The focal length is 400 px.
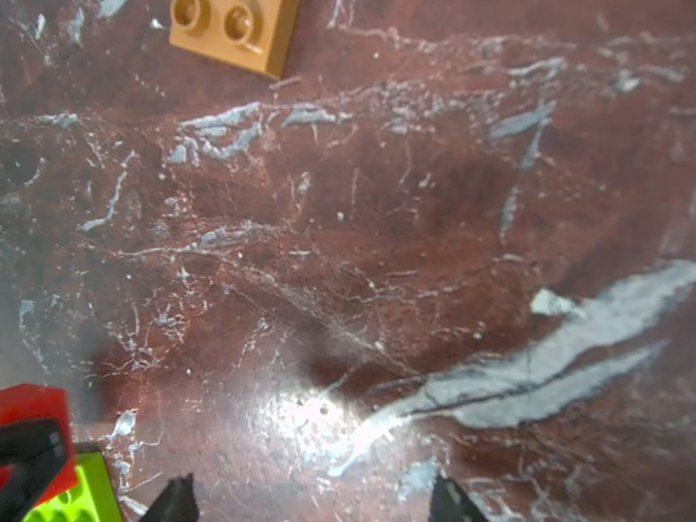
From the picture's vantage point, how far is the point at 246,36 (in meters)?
0.10

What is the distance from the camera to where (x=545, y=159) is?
0.10 metres

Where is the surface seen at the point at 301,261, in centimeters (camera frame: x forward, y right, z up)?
(11.6, -1.4, 0.0)

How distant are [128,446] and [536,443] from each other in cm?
14.2

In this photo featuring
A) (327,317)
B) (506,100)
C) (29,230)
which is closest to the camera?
(506,100)

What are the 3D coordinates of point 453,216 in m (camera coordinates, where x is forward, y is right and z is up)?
(0.102, 0.025, 0.010)

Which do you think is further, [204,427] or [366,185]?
[204,427]

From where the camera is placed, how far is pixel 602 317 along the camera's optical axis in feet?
0.31

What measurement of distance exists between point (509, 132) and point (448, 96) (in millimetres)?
16

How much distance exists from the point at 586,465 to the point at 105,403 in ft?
0.53

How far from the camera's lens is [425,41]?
3.87 inches

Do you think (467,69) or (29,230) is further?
(29,230)

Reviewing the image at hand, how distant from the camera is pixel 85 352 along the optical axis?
14.8 centimetres

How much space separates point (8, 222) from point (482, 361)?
183 mm

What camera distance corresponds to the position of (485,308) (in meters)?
0.10

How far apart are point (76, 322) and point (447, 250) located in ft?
0.46

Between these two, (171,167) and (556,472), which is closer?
(556,472)

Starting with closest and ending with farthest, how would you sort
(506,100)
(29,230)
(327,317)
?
(506,100)
(327,317)
(29,230)

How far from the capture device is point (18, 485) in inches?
4.31

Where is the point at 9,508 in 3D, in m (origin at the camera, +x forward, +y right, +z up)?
(0.106, -0.099, -0.067)

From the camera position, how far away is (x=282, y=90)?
0.363 feet

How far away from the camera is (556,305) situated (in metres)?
0.10
